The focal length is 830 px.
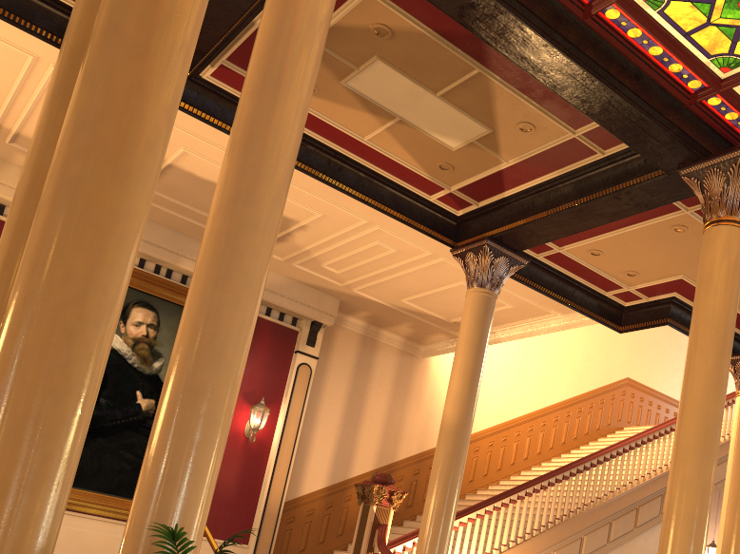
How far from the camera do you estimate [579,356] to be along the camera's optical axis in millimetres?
17237

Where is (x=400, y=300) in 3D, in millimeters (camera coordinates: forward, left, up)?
(13041, -474, -371)

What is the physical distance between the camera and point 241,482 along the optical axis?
1248 cm

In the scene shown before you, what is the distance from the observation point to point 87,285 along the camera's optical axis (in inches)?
118

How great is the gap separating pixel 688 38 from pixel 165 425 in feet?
15.1

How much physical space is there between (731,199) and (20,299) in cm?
561

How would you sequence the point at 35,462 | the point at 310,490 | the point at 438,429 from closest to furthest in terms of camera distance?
the point at 35,462
the point at 310,490
the point at 438,429

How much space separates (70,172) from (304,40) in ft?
6.32

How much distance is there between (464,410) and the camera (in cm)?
881

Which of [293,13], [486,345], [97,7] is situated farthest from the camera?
[486,345]

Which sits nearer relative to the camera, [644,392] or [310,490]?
[310,490]

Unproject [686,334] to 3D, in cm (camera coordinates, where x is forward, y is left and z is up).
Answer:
(1060, -416, -71)

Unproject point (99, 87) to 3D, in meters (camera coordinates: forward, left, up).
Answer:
(3.21, 0.94, 0.64)

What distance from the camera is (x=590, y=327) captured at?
1757cm

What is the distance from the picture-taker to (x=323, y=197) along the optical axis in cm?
1028

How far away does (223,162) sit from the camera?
4485 millimetres

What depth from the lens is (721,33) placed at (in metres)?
6.05

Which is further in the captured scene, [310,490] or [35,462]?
[310,490]

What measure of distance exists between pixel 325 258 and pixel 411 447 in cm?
426

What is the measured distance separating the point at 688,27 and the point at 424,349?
955 centimetres

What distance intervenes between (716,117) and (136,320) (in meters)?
8.30

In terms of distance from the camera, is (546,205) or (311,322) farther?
(311,322)

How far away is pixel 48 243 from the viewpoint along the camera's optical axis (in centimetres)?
300
